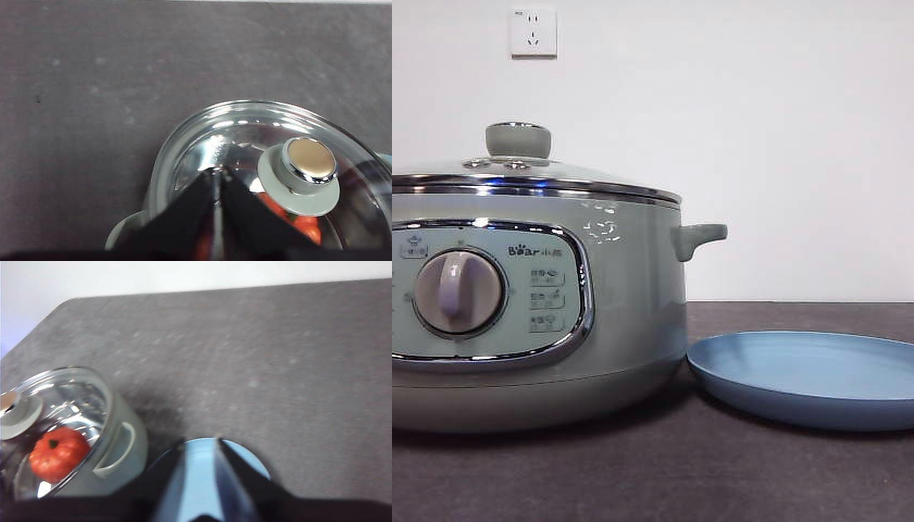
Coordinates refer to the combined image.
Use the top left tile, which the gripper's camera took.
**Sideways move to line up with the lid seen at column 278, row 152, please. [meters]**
Right by 0.050m

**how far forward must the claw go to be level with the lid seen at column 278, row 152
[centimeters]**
15.6cm

